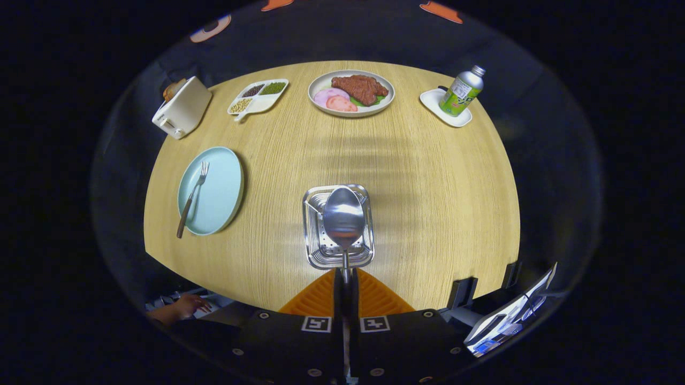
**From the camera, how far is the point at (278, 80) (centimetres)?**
36.0 centimetres or so.

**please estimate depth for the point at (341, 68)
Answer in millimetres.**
387 millimetres or so.

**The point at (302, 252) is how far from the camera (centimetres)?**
It's roughly 28.1 centimetres from the lens.

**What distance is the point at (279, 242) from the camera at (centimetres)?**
I'd say 28.6 centimetres.

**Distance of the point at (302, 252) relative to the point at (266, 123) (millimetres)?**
330 millimetres or so.

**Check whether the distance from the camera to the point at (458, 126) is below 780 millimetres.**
Yes.

